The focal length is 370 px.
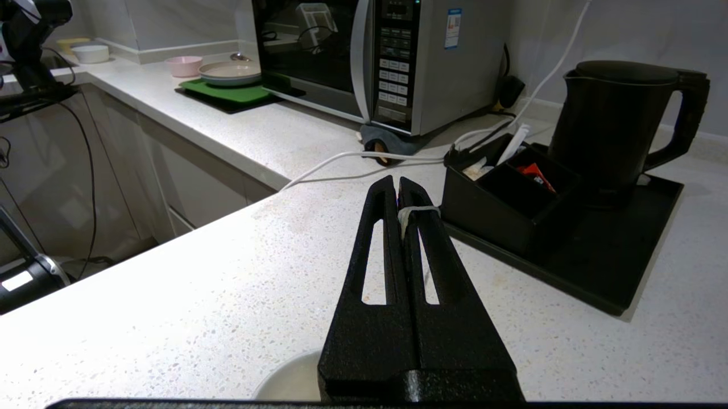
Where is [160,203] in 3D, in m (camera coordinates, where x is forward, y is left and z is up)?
(1.341, 0.749, 0.030)

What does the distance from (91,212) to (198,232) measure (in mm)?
1281

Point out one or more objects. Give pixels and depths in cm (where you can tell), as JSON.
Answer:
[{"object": "red packet", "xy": [534, 174]}, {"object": "kettle", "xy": [620, 125], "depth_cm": 47.8}, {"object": "thin white string", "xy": [405, 217]}, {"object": "white cable", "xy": [365, 154]}, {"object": "black compartment box", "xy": [509, 207]}]

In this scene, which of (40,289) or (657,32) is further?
(40,289)

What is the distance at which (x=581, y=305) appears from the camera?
38.7cm

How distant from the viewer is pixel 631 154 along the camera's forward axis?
49.6 cm

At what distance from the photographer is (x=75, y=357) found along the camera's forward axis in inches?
13.01

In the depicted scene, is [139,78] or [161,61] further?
[161,61]

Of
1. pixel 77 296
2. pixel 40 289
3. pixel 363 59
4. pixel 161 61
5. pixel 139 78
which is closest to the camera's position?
pixel 77 296

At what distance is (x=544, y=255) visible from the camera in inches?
17.22

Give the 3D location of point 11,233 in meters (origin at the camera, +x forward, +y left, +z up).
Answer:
(0.963, 0.933, -0.059)

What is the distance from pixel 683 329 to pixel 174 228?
1.413 metres

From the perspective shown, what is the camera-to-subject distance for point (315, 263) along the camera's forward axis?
439 millimetres

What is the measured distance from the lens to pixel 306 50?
78.5 cm

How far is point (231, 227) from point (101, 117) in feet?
3.899

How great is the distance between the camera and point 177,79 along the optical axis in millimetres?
1152

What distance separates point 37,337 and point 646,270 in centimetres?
64.5

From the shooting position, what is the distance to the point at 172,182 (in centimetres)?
114.2
